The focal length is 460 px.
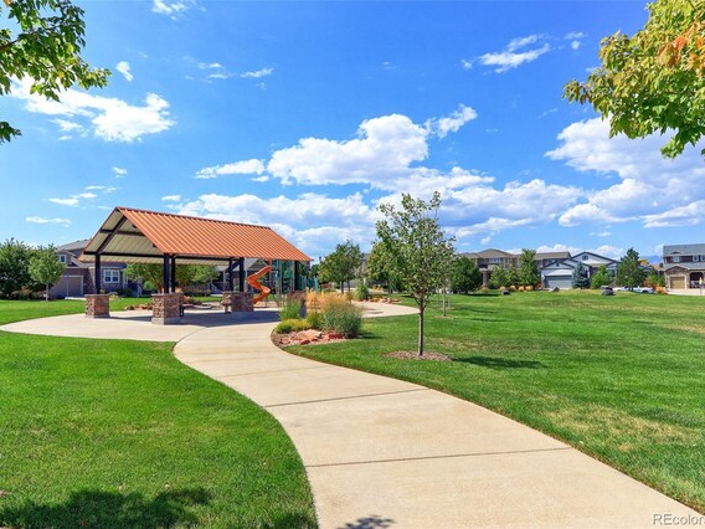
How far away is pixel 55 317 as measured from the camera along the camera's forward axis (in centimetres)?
2205

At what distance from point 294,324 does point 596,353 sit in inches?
359

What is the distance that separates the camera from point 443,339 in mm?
14576

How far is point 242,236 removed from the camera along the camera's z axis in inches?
1074

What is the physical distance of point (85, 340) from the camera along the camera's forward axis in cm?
1289

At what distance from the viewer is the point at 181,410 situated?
629cm

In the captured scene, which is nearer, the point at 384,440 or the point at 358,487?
the point at 358,487

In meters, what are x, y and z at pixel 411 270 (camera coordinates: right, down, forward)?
(1.40, 0.13, 10.97)

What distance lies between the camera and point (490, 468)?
181 inches

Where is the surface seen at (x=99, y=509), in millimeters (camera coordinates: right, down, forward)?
(-2013, 1952, 3557)

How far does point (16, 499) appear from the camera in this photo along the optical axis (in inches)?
145

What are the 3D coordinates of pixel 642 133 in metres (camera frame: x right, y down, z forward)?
(3.40, -1.54, 5.49)

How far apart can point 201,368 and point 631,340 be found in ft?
45.5

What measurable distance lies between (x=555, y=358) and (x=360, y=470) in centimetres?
842

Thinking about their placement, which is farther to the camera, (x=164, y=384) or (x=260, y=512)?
(x=164, y=384)

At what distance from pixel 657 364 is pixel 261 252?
19.5 m

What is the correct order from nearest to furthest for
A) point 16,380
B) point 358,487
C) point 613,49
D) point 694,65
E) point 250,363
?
point 694,65 → point 358,487 → point 613,49 → point 16,380 → point 250,363

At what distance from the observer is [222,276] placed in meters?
59.4

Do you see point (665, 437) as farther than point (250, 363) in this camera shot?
No

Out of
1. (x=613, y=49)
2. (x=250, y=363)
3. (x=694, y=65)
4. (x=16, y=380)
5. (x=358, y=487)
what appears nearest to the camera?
(x=694, y=65)

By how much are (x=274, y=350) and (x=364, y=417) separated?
6178 mm

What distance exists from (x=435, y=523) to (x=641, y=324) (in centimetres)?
2262

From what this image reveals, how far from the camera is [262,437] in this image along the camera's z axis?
530 cm
